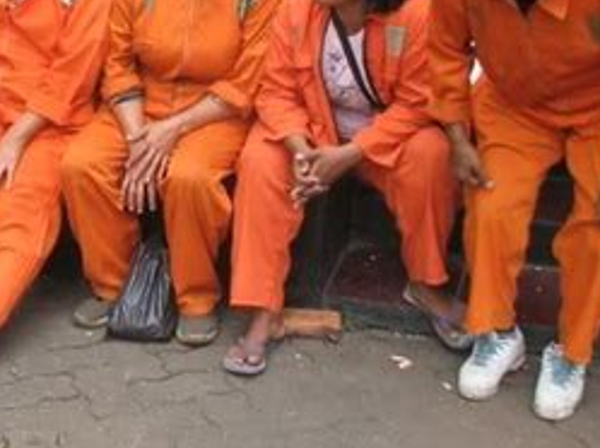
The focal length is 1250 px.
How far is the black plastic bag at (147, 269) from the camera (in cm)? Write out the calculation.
Edge pixels: (147, 210), (147, 342)
Real size ≈ 38.6 cm
Size in pixels = 342 - 210 = 132 px
Depth = focal length × real size / size in pixels = 1250 × 38.6 / 132 = 365.5 cm
